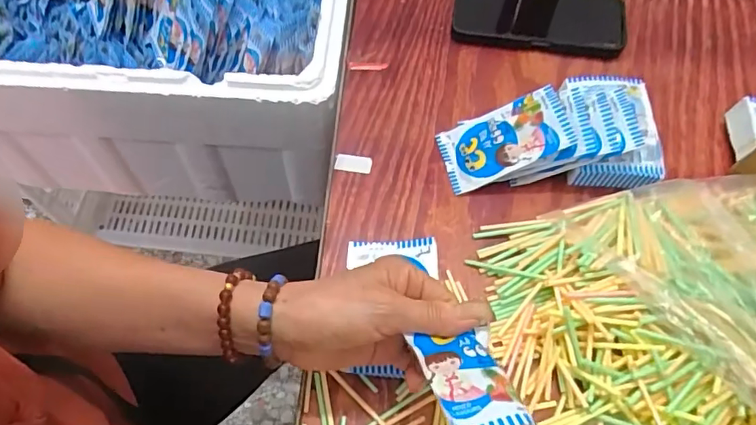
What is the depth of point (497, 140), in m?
0.44
